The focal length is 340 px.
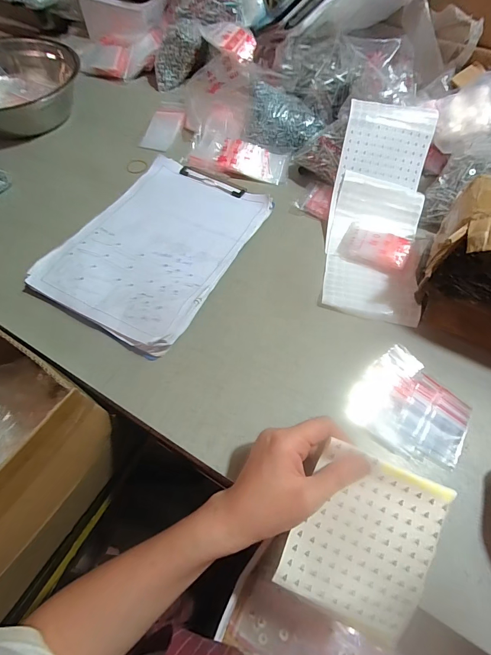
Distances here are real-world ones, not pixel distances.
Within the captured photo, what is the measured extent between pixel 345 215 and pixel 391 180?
0.08m

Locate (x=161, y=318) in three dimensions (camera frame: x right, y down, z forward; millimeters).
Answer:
(-100, -11, 400)

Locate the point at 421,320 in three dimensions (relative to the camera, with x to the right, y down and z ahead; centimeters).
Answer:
(22.2, -0.9, 42.4)

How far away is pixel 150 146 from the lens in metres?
0.58

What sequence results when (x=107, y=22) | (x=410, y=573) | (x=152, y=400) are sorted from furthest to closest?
(x=107, y=22), (x=152, y=400), (x=410, y=573)

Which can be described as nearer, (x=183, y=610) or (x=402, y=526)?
(x=402, y=526)

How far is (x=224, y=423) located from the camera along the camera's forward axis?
362 mm

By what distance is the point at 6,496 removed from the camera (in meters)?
0.31

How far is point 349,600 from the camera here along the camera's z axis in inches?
11.30

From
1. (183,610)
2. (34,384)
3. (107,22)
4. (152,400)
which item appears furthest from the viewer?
(107,22)

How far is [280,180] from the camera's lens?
1.803 ft

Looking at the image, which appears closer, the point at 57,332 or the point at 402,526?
the point at 402,526

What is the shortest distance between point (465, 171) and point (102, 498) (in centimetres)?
71.8

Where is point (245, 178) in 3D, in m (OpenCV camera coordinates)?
(0.000, -0.241, 0.546)

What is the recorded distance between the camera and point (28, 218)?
21.22 inches

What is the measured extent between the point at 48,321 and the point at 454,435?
483mm

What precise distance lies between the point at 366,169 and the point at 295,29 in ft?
0.84

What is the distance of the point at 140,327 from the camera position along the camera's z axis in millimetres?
398

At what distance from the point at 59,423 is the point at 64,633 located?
0.17 meters

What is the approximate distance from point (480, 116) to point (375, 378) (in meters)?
0.42

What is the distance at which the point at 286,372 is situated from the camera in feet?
1.28

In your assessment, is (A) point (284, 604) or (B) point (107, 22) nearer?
(A) point (284, 604)

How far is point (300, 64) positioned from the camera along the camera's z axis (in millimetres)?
547
